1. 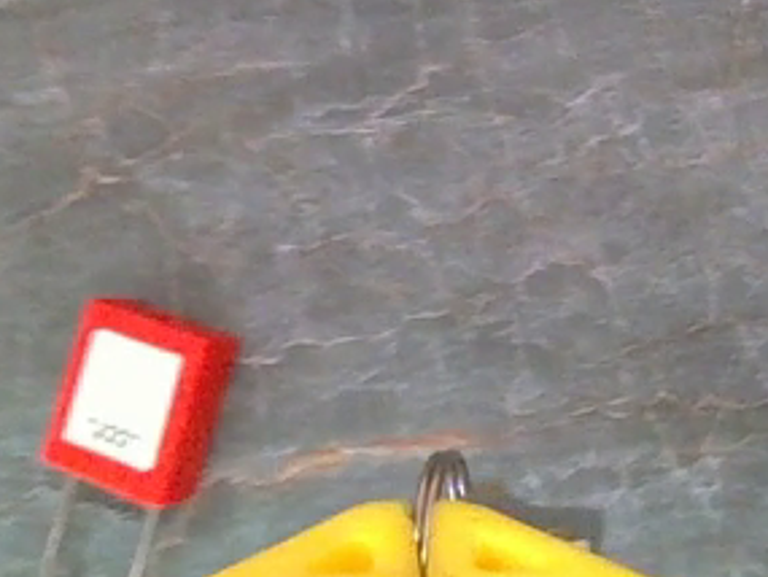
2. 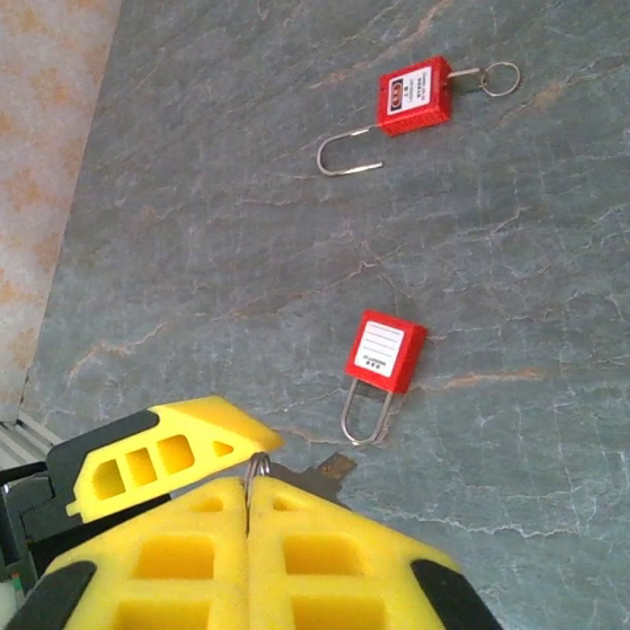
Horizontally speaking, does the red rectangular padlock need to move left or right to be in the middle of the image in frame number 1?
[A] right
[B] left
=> A
